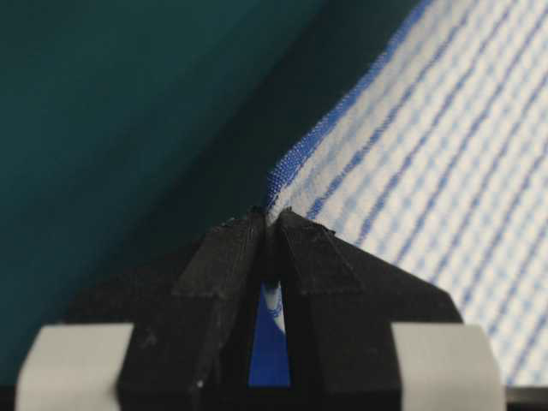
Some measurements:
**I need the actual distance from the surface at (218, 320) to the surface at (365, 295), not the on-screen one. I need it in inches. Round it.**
1 inch

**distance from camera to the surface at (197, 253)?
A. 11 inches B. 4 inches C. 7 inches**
B.

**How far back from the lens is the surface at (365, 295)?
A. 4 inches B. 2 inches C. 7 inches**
A.

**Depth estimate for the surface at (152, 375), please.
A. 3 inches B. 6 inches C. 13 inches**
A.

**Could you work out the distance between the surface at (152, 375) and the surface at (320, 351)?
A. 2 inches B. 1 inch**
B.

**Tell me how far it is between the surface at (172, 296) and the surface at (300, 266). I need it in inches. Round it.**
1 inch

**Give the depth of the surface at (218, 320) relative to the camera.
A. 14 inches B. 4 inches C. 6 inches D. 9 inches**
B.

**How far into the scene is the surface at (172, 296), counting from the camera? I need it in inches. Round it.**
4 inches

